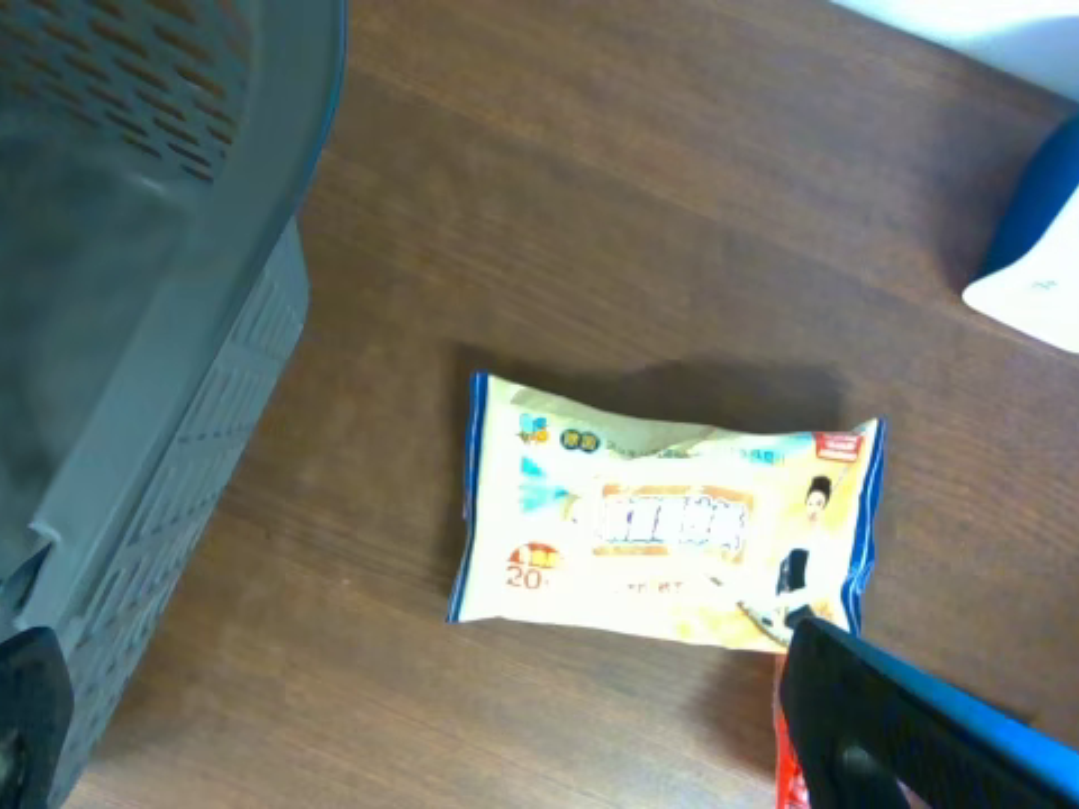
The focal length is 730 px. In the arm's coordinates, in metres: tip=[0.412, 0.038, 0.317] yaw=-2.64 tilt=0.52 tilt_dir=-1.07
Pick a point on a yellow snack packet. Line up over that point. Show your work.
Yellow snack packet: at (677, 531)
Going straight down, the gripper lands at: (427, 500)
Gap right in the image: about 0.132 m
Gap up in the image: about -0.013 m
Image right, in the arm's axes = (cos(yaw), sin(yaw)) = (cos(-2.64), sin(-2.64)) = (-0.877, -0.481)
Image up, in the arm's axes = (-sin(yaw), cos(yaw)) = (0.481, -0.877)
Move = gap right * image right + gap up * image up = 0.132 * (-0.877, -0.481) + (-0.013) * (0.481, -0.877) = (-0.122, -0.052) m
New position = tip + move = (0.412, 0.038) + (-0.122, -0.052) = (0.290, -0.014) m
Length of the move = sqrt((-0.122)^2 + (-0.052)^2) = 0.133 m
Already lined up (within 0.02 m)? 0.133 >= 0.02, so no
